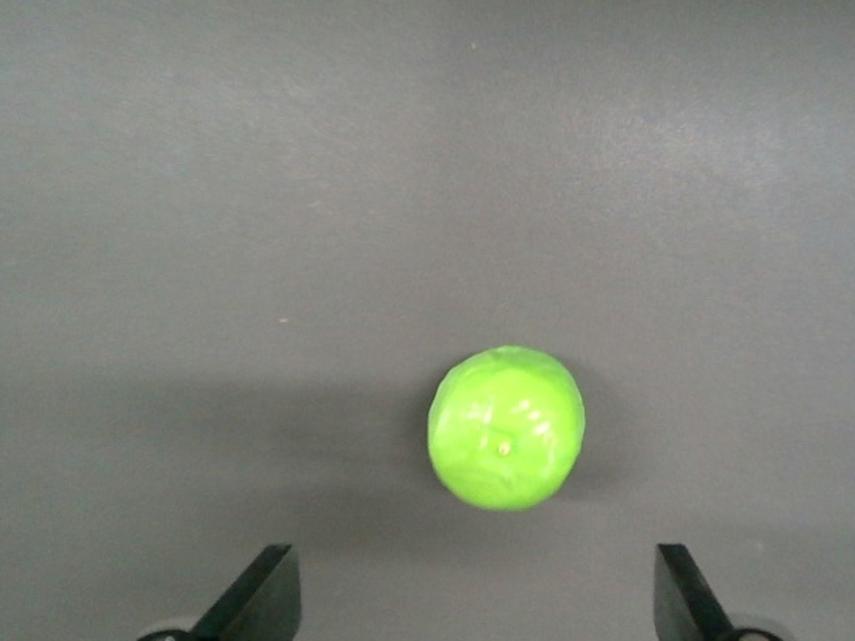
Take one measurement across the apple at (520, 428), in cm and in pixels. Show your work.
Real size ~ 7.4 cm
Endpoints: (427, 428), (585, 428)
Size in the image = 585 - 427 = 158 px
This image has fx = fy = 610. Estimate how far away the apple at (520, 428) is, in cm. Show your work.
Distance = focal length * real size / size in the image = 610 * 7.4 / 158 = 28.6 cm
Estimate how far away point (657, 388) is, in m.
0.326
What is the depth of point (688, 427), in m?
0.329
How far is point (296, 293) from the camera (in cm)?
32.2
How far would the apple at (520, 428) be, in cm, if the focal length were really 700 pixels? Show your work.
Distance = focal length * real size / size in the image = 700 * 7.4 / 158 = 32.8 cm
